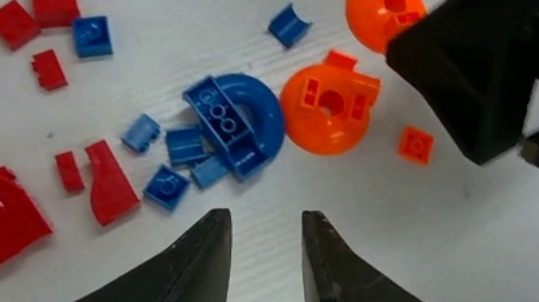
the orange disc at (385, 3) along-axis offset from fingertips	16 centimeters
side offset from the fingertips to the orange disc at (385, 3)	right by 6 centimeters
